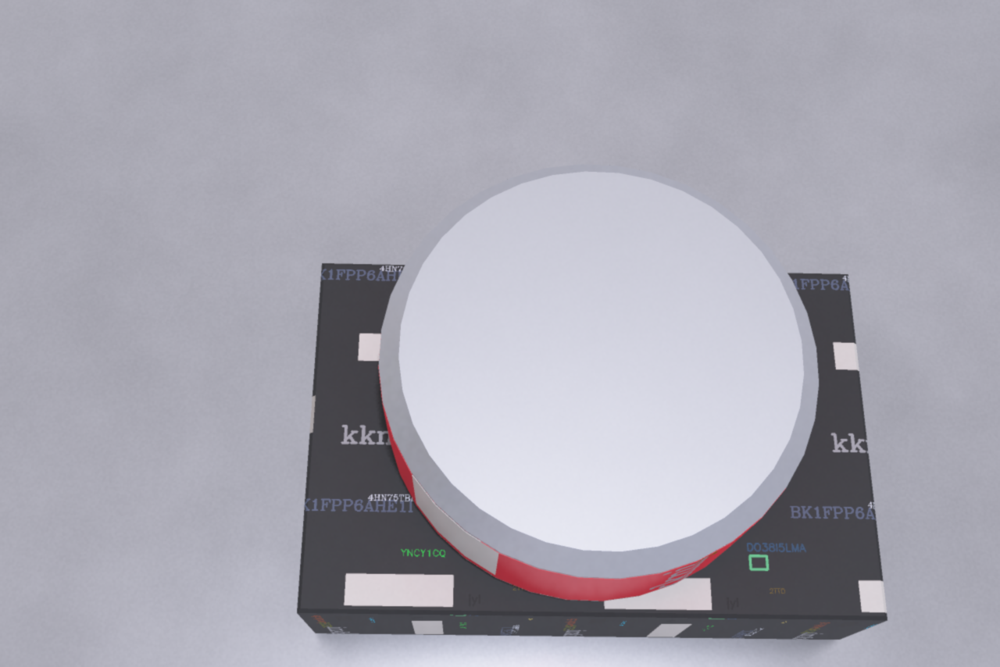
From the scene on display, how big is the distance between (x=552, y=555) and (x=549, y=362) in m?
0.04

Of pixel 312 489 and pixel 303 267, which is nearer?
pixel 312 489

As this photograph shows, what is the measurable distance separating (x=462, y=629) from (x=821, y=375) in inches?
3.85

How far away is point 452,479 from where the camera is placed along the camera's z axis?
0.684ft

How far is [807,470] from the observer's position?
0.25 meters

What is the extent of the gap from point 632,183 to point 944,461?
11.6 centimetres

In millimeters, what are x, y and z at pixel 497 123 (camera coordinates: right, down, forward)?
(-1, -58, 317)

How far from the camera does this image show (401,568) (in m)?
0.24

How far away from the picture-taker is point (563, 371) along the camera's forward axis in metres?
0.22

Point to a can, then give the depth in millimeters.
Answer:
(595, 380), 216 millimeters

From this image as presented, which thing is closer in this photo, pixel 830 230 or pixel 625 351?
pixel 625 351

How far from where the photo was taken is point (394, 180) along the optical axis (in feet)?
1.01

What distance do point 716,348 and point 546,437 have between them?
3.7 cm

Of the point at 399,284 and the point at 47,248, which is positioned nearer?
the point at 399,284

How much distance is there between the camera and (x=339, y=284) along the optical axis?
26.0 centimetres

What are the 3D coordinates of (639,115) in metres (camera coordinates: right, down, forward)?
(0.039, -0.060, 0.319)

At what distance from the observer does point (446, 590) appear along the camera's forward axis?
0.24 m

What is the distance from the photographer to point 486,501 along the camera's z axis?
8.15 inches
